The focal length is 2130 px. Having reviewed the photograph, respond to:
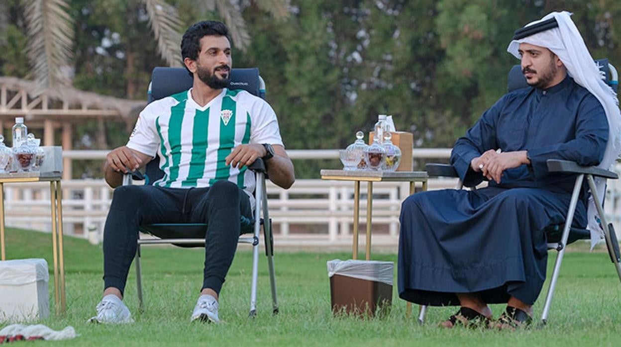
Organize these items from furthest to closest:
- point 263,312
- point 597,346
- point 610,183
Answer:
point 610,183 > point 263,312 > point 597,346

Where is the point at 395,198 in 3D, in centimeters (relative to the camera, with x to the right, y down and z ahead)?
(84, 25, 2108)

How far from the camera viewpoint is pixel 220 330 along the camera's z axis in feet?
22.9

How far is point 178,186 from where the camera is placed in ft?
27.9

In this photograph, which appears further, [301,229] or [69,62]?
[301,229]

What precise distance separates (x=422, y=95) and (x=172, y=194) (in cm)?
2491

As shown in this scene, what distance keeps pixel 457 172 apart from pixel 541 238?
900 mm

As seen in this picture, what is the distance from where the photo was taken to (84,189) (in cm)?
2018

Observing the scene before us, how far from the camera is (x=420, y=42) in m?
32.0

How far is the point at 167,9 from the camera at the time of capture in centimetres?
2050

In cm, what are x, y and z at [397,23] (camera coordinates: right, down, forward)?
(129, -224, 3167)

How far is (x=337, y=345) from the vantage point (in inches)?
253

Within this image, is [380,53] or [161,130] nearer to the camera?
[161,130]

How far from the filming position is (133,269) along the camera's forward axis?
47.5 feet

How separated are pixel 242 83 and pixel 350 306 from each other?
4.92 ft

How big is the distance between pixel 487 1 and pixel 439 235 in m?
21.3

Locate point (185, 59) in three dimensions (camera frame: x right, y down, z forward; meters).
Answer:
(-0.52, -0.47, 8.85)

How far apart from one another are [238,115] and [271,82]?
2389cm

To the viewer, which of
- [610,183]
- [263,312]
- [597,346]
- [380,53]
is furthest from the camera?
[380,53]

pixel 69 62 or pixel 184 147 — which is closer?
pixel 184 147

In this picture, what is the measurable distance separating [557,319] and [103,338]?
6.63 feet

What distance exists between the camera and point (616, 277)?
12.9 metres

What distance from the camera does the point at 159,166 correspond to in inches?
351
